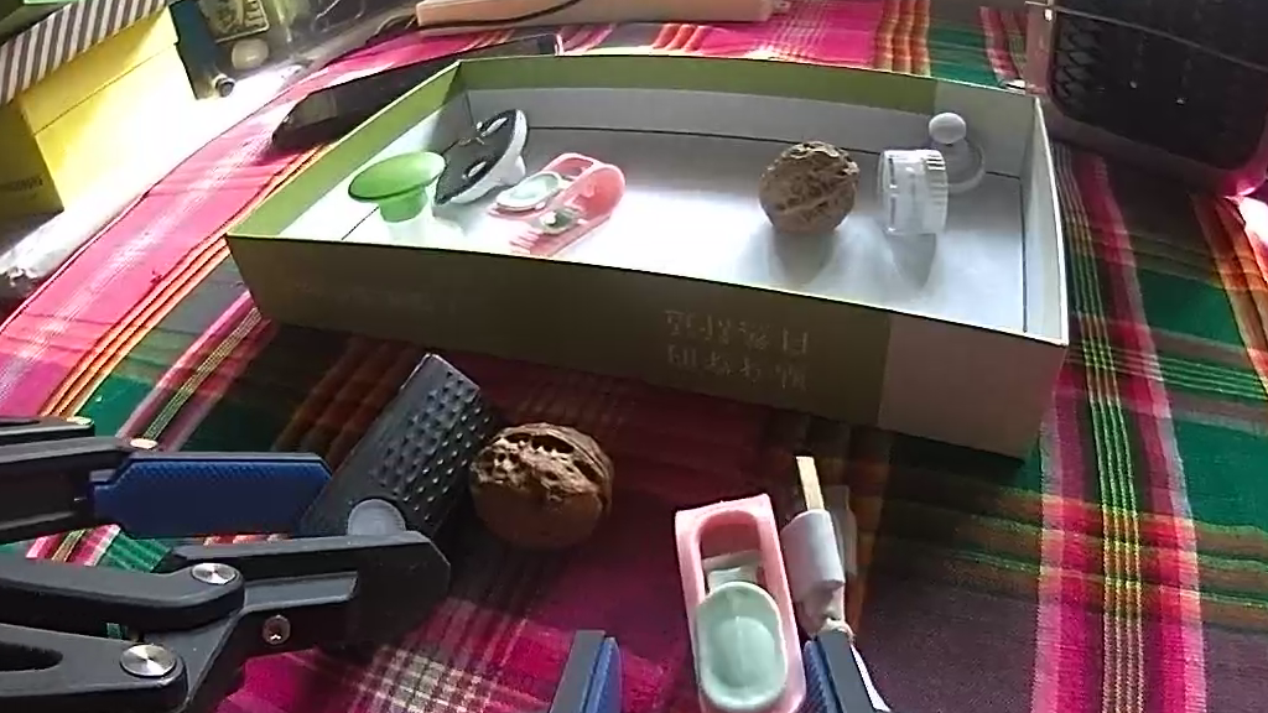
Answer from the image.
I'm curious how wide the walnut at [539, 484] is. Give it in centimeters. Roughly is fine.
Around 3 centimetres.
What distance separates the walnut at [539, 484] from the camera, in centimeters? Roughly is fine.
Around 14 centimetres.
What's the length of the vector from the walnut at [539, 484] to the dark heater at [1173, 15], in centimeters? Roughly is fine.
Around 28 centimetres.
